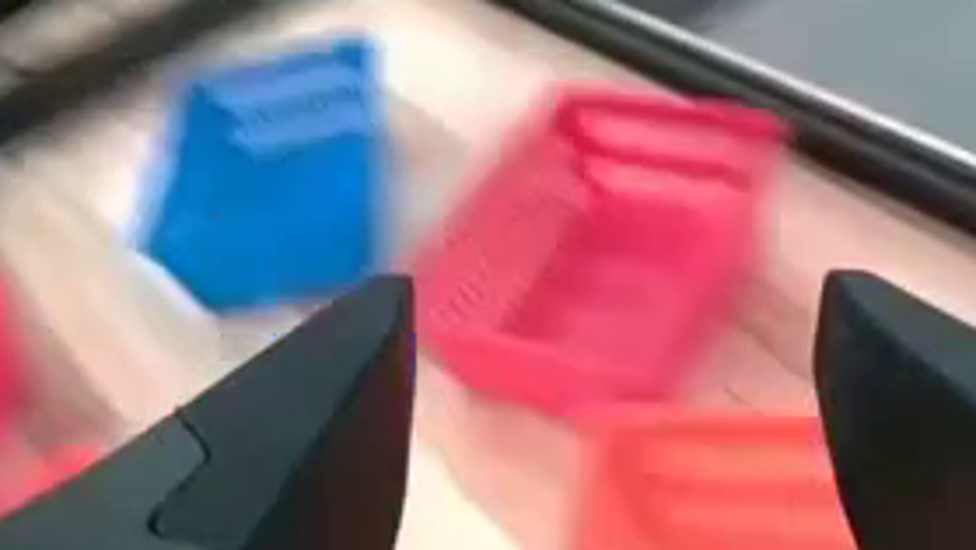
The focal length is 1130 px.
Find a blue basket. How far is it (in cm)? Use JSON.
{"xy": [264, 194], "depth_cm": 65.6}
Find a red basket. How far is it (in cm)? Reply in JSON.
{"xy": [582, 267], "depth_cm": 54.0}
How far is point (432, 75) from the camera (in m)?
0.745
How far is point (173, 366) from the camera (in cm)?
56.9
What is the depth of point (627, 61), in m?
0.698
